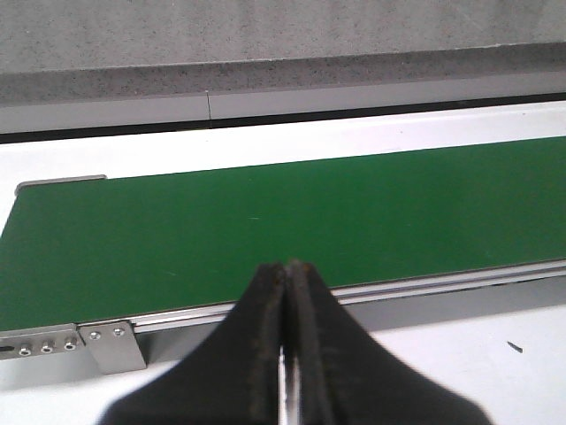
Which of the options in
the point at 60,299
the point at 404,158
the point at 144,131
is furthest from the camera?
the point at 144,131

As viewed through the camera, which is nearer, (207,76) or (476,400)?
(476,400)

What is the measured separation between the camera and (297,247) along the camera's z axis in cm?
34.9

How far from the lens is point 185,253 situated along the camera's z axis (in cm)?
34.4

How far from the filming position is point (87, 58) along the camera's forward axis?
1.685 ft

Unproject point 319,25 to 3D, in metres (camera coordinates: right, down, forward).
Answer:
(0.049, -0.230, 0.598)

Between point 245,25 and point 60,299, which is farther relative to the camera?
point 245,25

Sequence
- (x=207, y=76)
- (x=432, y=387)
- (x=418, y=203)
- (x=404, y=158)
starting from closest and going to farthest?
(x=432, y=387), (x=418, y=203), (x=404, y=158), (x=207, y=76)

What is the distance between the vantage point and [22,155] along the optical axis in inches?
21.04

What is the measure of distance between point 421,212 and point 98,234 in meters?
0.273

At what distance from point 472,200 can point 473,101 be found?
298mm

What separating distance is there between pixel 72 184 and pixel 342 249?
25.1 cm

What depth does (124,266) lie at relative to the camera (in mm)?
334

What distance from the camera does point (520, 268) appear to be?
0.340 meters

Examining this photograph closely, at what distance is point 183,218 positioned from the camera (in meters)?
0.371

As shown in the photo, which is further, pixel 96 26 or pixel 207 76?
pixel 96 26

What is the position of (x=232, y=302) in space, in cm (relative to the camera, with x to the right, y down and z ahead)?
(-3.7, 7.9, 31.3)

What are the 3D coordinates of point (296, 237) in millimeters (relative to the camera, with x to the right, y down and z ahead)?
(11, 37, 357)

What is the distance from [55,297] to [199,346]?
283 millimetres

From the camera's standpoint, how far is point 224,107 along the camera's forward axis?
0.573 metres

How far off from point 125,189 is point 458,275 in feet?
0.960

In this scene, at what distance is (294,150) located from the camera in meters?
0.552

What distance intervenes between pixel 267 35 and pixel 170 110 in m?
0.160
